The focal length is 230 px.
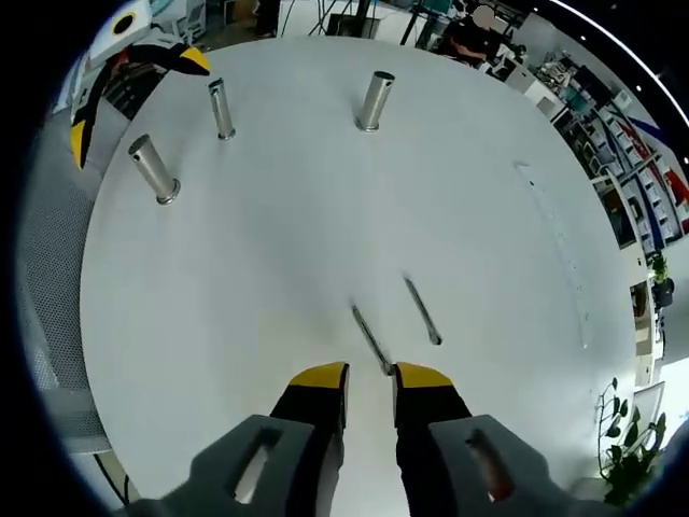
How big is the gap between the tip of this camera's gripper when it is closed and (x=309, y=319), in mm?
46

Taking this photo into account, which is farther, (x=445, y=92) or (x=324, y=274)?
(x=445, y=92)

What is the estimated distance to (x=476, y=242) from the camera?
18.6 cm

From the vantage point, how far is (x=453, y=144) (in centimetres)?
23.0

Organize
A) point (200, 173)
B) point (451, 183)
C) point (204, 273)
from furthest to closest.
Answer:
point (451, 183) > point (200, 173) > point (204, 273)

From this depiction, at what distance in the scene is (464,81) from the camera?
35.3 cm

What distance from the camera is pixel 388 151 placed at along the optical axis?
199mm

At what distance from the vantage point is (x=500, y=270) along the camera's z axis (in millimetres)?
183

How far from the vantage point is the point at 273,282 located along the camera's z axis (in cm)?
13.9

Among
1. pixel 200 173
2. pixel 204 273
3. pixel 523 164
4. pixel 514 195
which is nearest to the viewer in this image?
pixel 204 273

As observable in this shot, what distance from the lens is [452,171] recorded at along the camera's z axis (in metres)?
0.211

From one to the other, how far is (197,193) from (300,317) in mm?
132

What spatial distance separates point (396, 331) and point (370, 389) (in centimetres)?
4.2

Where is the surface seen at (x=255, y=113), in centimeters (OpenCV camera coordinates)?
(-11.1, -15.9, 18.5)

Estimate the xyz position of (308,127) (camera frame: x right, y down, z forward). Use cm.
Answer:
(-5.0, -13.2, 19.0)

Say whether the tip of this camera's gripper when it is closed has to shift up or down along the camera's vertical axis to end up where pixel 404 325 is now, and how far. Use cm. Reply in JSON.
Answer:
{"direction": "up", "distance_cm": 2.0}

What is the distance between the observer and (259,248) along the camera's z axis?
14.4 centimetres

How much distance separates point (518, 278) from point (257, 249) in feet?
0.757

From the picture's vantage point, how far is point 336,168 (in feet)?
0.586

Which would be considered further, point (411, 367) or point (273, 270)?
point (273, 270)

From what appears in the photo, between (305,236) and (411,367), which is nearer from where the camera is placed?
(411,367)

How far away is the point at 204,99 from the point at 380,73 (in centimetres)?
22.6

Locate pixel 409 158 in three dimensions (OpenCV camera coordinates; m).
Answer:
(0.048, -0.102, 0.202)

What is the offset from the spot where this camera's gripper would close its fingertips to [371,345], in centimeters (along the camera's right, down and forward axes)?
(0.4, -1.0, 1.3)

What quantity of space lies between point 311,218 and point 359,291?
62mm

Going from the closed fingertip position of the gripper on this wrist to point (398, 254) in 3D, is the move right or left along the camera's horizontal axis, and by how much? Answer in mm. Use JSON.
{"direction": "right", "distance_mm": 24}

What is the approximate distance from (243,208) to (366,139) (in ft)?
0.431
